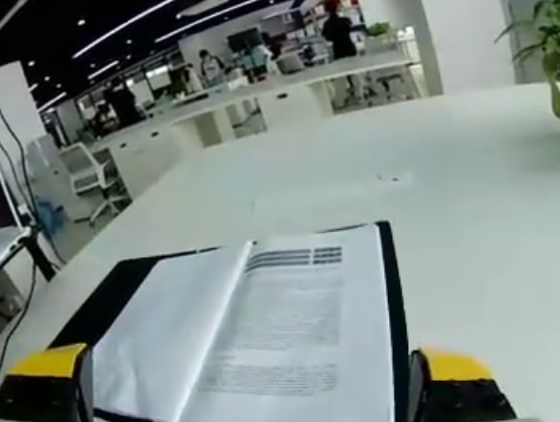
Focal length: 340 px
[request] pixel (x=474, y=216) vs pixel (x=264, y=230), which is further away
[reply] Between pixel (x=474, y=216) and pixel (x=264, y=230), the object deeper in the scene is pixel (x=264, y=230).
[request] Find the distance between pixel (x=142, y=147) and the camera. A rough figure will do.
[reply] From where the picture was taken, pixel (x=142, y=147) is about 265 centimeters away.
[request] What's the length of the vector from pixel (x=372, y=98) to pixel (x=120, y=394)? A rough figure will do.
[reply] Pixel (x=120, y=394) lies at a distance from pixel (x=372, y=98) of about 444 centimeters.
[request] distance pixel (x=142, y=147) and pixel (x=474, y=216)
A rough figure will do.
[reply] The actual distance between pixel (x=142, y=147) and pixel (x=474, y=216) is close to 271 centimeters.
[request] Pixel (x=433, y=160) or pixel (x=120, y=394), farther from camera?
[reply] Comparing pixel (x=120, y=394) and pixel (x=433, y=160), the more distant object is pixel (x=433, y=160).
